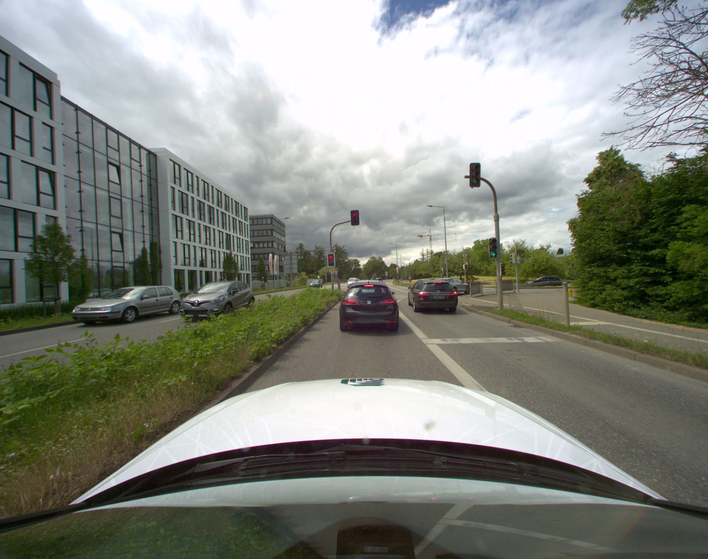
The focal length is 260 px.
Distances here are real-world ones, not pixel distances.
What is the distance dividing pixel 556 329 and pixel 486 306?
19.0ft

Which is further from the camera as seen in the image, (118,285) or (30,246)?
(118,285)

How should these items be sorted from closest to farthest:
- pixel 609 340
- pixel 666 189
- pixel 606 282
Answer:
1. pixel 609 340
2. pixel 666 189
3. pixel 606 282

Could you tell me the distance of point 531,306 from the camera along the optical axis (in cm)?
1290

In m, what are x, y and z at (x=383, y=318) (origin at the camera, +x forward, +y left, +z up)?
(7.25, -0.68, -1.08)

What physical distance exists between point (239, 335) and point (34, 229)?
26760mm

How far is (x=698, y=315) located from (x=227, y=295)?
54.6 ft

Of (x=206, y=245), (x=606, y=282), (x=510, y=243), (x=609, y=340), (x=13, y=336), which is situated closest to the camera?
(x=609, y=340)

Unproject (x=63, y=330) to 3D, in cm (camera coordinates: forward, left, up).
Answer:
(919, 1025, -179)

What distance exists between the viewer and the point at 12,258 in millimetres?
18026

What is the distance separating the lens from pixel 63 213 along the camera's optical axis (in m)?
21.3

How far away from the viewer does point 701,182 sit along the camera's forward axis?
954cm

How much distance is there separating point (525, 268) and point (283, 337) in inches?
1884

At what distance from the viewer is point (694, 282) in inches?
326

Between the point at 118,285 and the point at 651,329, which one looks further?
the point at 118,285

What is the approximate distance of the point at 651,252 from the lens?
9.40 metres

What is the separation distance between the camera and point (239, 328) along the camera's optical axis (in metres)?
6.00

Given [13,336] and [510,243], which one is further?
[510,243]

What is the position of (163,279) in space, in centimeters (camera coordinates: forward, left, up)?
(3303, 2437, -25)

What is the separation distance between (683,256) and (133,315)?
19.2m

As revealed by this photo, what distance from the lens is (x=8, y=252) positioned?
58.4 feet

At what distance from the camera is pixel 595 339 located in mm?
5645

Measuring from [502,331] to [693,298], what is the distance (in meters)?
6.90
